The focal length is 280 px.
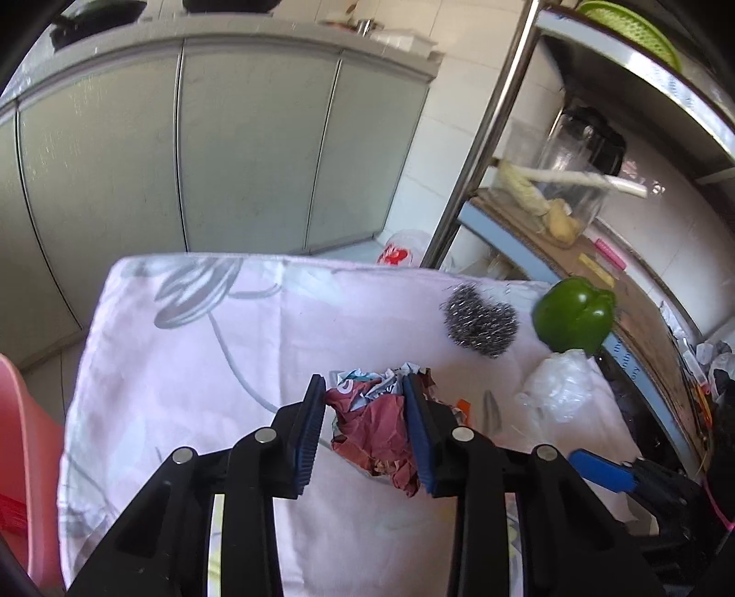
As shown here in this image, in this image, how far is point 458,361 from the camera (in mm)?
224

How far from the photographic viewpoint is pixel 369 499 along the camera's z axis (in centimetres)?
13.7

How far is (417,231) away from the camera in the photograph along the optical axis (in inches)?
40.02

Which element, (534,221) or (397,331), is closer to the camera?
(397,331)

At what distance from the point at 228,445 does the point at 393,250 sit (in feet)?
2.732

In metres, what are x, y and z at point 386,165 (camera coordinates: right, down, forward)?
(0.075, -0.518, 0.907)

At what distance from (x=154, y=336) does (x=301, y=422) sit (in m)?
0.154

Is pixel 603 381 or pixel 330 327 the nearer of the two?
pixel 330 327

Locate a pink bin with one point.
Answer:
(23, 459)

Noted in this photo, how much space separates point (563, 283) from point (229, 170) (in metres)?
0.708

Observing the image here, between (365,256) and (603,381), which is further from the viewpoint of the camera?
(365,256)

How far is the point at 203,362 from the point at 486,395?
8.38 inches

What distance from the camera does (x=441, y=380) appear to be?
0.681 feet

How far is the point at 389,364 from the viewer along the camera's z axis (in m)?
0.204

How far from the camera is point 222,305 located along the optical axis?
19.6 cm

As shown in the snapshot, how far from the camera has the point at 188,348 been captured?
0.169m

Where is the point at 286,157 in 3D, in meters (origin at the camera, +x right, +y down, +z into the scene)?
(-0.210, -0.411, 0.654)

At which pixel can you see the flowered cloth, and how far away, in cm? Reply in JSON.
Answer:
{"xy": [184, 349], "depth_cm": 16.7}

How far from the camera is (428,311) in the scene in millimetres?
246
